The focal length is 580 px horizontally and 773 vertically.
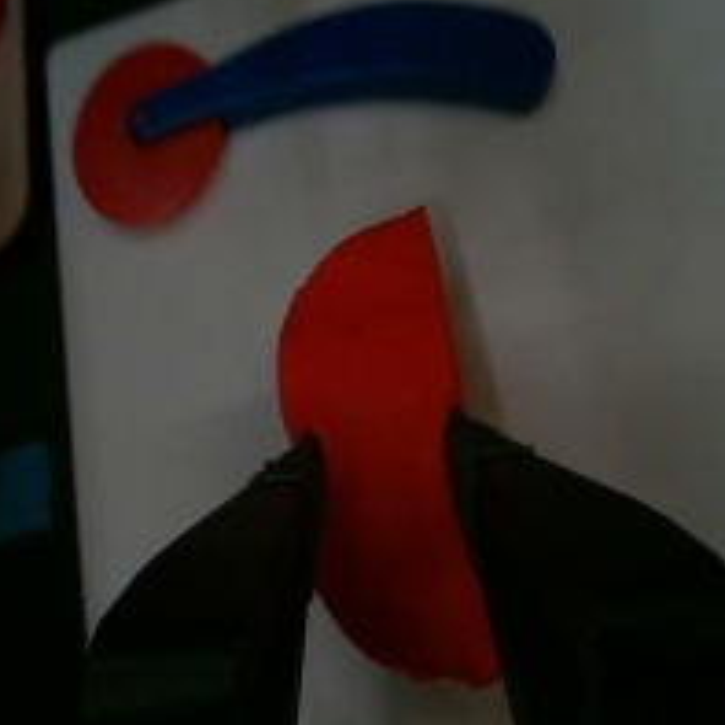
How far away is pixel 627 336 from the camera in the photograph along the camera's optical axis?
0.716 feet

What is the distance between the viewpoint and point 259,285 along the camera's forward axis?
23.4cm

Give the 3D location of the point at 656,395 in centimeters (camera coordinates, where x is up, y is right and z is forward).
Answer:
(-0.9, 11.1, 21.3)

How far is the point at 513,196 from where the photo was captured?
0.758 feet

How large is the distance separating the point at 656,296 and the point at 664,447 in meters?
0.044

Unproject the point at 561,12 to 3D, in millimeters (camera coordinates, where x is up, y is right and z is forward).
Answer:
(112, 85, 242)

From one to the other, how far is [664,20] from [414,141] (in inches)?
4.44

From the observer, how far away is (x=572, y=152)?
232mm

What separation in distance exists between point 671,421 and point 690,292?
0.038 meters

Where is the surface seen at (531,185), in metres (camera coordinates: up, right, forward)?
(0.054, 0.068, 0.231)

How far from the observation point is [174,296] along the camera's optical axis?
237 mm

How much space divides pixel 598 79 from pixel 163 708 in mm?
238

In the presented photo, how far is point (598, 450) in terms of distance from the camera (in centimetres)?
21.2

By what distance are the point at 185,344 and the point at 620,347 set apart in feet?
0.559

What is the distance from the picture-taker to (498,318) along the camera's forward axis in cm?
22.4

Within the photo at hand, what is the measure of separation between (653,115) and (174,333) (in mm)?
205

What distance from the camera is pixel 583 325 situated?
221mm

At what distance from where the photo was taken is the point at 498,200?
231 mm
